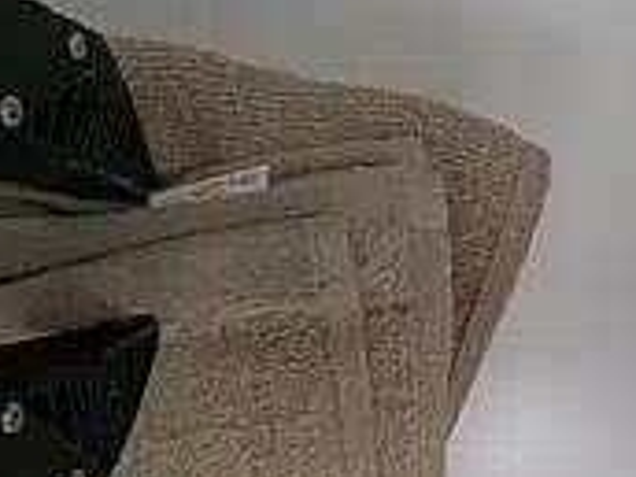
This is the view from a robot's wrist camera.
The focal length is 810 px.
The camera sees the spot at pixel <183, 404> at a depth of 249 mm.
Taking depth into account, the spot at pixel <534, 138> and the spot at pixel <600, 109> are 24 mm apart.
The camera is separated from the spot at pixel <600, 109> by 251 mm.
